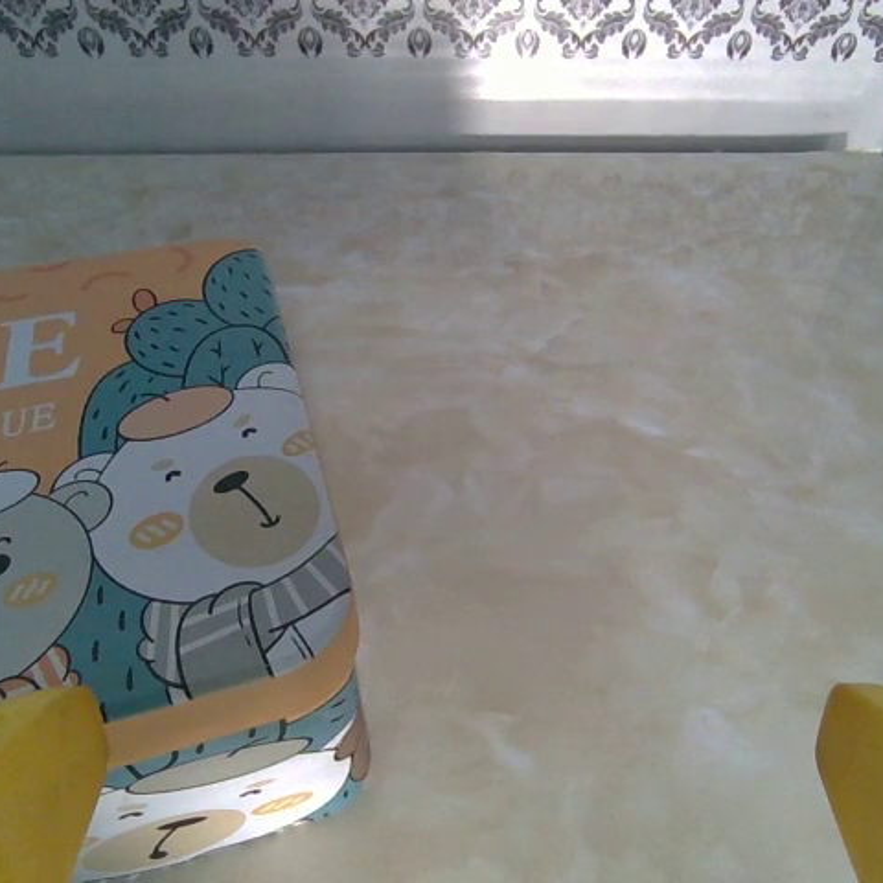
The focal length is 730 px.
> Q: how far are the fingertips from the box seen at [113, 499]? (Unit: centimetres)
7.6 centimeters away.
